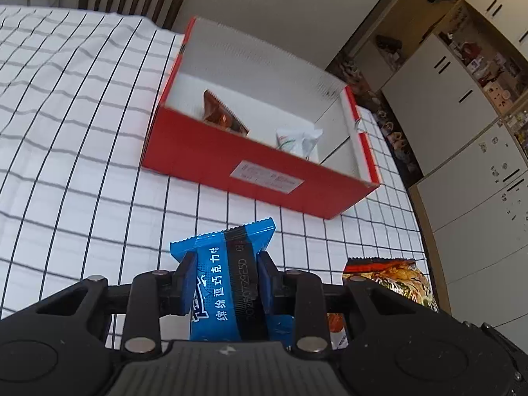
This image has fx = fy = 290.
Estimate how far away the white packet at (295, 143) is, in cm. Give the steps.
Real size ≈ 5.9 cm
Opposite edges: (277, 143), (316, 144)
Apparent size = sqrt((316 - 277)^2 + (144 - 143)^2) = 39 px
Distance from the camera = focal length * real size / apparent size = 290 * 5.9 / 39 = 43.9 cm
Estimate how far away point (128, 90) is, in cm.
38.5
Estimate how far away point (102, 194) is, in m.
0.297
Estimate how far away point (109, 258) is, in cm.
26.7
